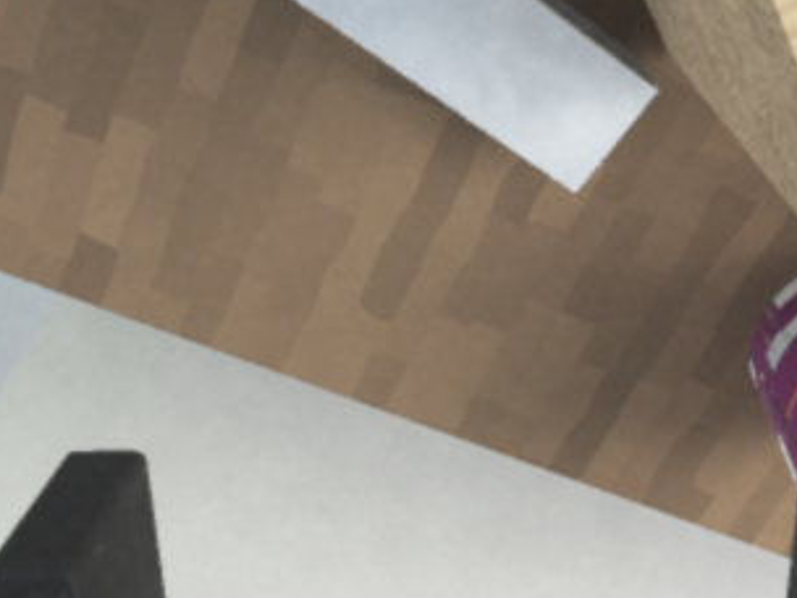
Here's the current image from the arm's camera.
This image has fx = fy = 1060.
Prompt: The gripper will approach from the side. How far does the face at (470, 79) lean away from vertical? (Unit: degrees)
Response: 90 degrees

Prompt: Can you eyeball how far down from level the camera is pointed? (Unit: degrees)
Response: 62 degrees

